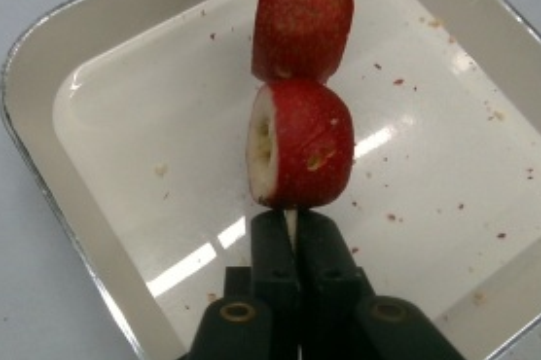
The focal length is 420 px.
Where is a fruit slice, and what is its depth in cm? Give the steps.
Pixel: (300, 129)
Edge pixels: (300, 80), (300, 207)
Size in pixels = 207 - 80 = 127 px
Actual size: about 2.6 cm
Depth = focal length * actual size / size in pixels = 420 * 2.6 / 127 = 8.6 cm
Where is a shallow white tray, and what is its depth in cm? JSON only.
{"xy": [489, 209], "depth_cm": 13.1}
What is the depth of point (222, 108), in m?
0.137
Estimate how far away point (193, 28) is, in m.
0.145
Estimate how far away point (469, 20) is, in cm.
14.2
